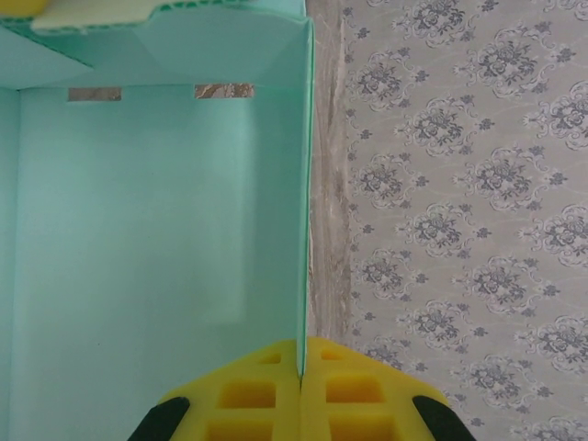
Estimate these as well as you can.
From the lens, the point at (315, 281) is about 350 mm away.
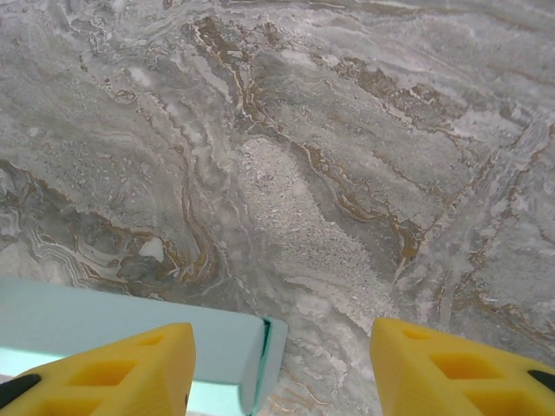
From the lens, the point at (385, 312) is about 240 mm away.
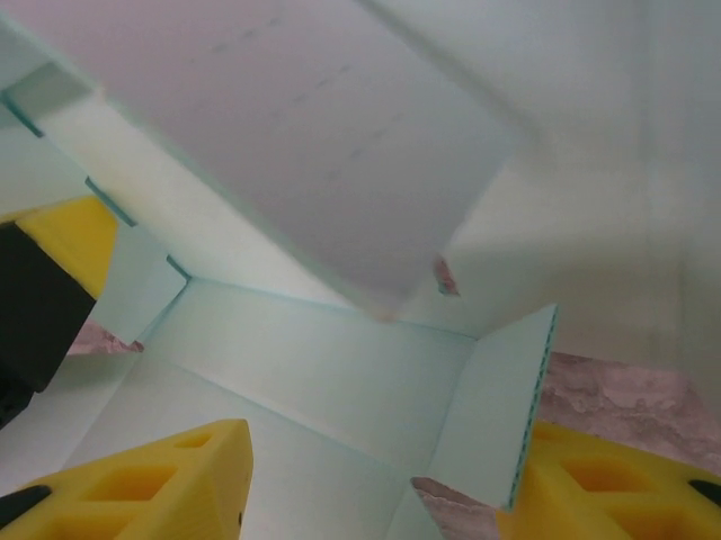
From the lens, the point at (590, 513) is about 57 mm away.
